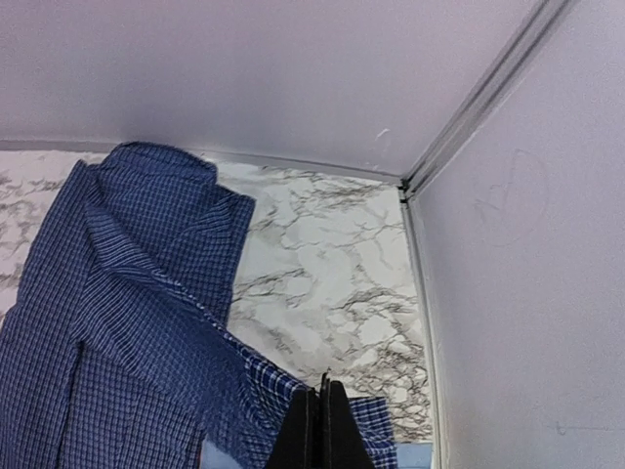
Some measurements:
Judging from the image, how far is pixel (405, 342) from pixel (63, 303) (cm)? 46.5 centimeters
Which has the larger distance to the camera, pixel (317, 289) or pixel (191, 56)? pixel (317, 289)
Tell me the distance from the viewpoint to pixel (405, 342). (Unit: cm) 44.9 centimeters
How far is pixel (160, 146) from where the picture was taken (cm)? 48.3 centimeters
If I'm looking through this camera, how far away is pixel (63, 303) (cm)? 34.3 centimeters
